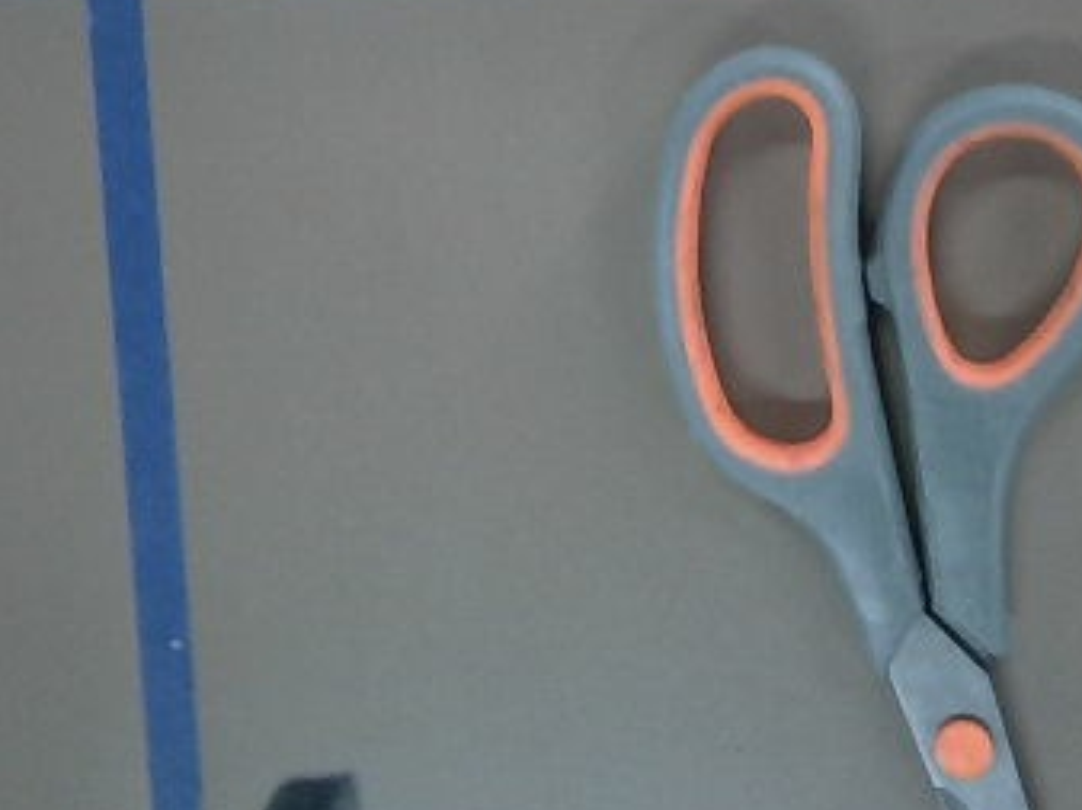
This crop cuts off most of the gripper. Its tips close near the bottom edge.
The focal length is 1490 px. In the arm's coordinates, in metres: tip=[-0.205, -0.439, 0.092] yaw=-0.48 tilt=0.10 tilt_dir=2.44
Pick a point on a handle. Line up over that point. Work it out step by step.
Handle: at (833, 481)
Spot straight below the gripper: (824, 561)
Gap right in the image ≈ 0.002 m
Gap up in the image ≈ 0.014 m
Image right, in the arm's axes = (cos(yaw), sin(yaw)) = (cos(-0.48), sin(-0.48)) = (0.887, -0.462)
Image up, in the arm's axes = (-sin(yaw), cos(yaw)) = (0.462, 0.887)
Move = gap right × image right + gap up × image up = 0.002 × (0.887, -0.462) + 0.014 × (0.462, 0.887) = (0.008, 0.011) m
New position = tip + move = (-0.205, -0.439) + (0.008, 0.011) = (-0.197, -0.428) m
Distance to move = √(0.008² + 0.011²) = 0.014 m
Lined up before the move (within 0.02 m)? 0.014 < 0.02, so yes
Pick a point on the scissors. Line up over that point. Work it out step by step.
Scissors: at (933, 619)
Spot straight below the gripper: (824, 561)
Gap right in the image ≈ 0.018 m
Gap up in the image ≈ -0.010 m
Image right, in the arm's axes = (cos(yaw), sin(yaw)) = (cos(-0.48), sin(-0.48)) = (0.887, -0.462)
Image up, in the arm's axes = (-sin(yaw), cos(yaw)) = (0.462, 0.887)
Move = gap right × image right + gap up × image up = 0.018 × (0.887, -0.462) + (-0.010) × (0.462, 0.887) = (0.011, -0.017) m
New position = tip + move = (-0.205, -0.439) + (0.011, -0.017) = (-0.194, -0.456) m
Distance to move = √(0.011² + (-0.017)²) = 0.02025 m
Lined up before the move (within 0.02 m)? 0.02025 ≥ 0.02, so no
